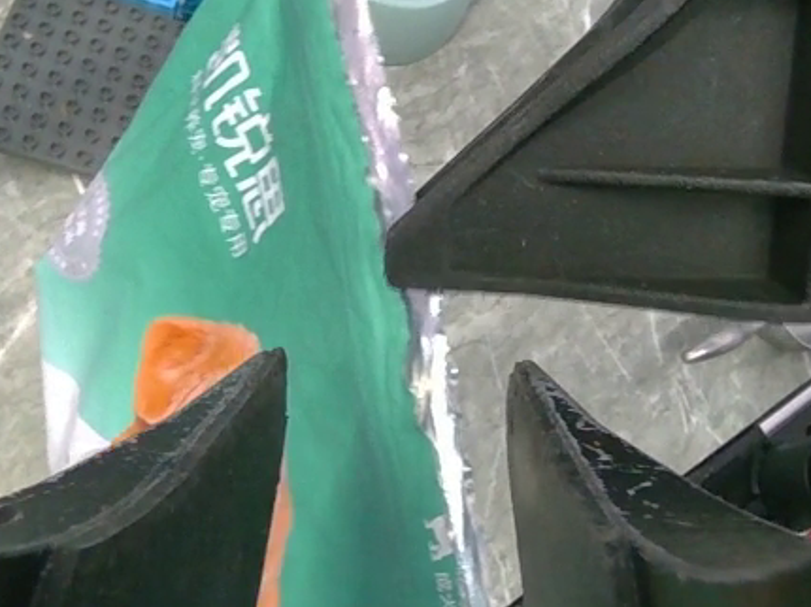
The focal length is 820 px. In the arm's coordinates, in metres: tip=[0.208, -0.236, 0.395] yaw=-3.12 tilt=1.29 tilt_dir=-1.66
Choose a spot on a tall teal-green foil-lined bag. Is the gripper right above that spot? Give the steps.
Tall teal-green foil-lined bag: at (212, 262)
Going straight down, the gripper lands at: (339, 414)
Gap right in the image ≈ -0.027 m
Gap up in the image ≈ 0.050 m
Image right, in the arm's axes = (cos(yaw), sin(yaw)) = (cos(-3.12), sin(-3.12)) = (-1.000, -0.022)
Image up, in the arm's axes = (-sin(yaw), cos(yaw)) = (0.022, -1.000)
Move = gap right × image right + gap up × image up = -0.027 × (-1.000, -0.022) + 0.050 × (0.022, -1.000) = (0.028, -0.049) m
Target = tip + move = (0.208, -0.236) + (0.028, -0.049) = (0.236, -0.285) m
Length of the move = √(0.028² + (-0.049)²) = 0.056 m
Lined up (within 0.02 m)? 0.056 ≥ 0.02, so no
